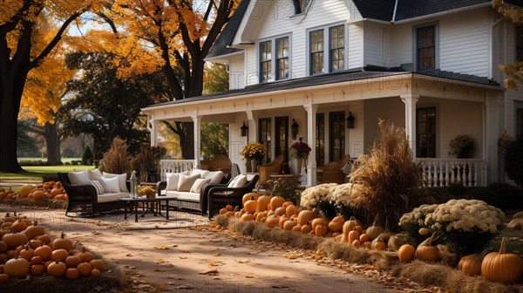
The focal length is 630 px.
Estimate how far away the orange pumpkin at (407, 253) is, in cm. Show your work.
Opposite edges: (406, 243), (406, 262)
Actual size: about 22.9 cm
Size in pixels = 262 - 243 = 19 px
Distance from the camera = focal length * actual size / size in pixels = 630 * 22.9 / 19 = 759.3 cm
